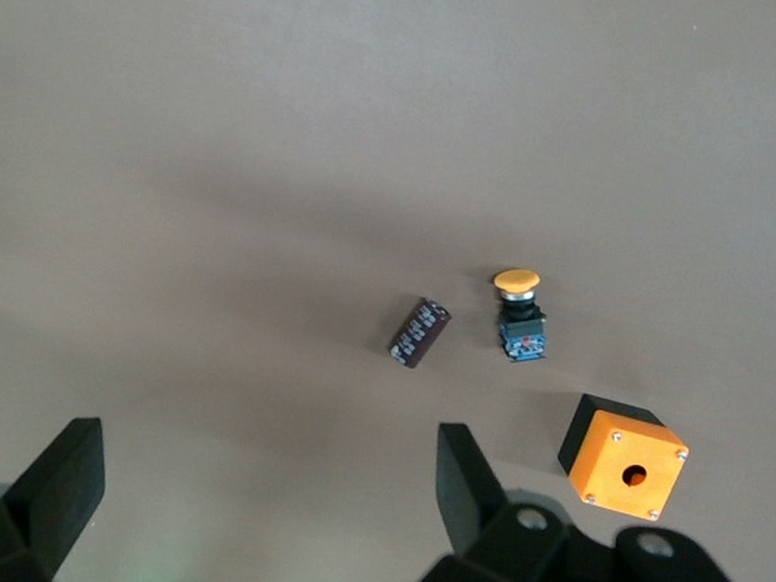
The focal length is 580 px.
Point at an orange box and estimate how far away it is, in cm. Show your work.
Location: (624, 458)
Edge pixels: (602, 506), (641, 409)
Size in pixels = √((641 - 602)² + (506 - 409)²) = 105 px
Physical size ≈ 9.8 cm
Distance from the camera = focal length · physical size / size in pixels = 580 · 9.8 / 105 = 54.1 cm
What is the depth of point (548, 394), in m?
0.557
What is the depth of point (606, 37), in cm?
48.6
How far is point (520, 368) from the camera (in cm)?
55.3
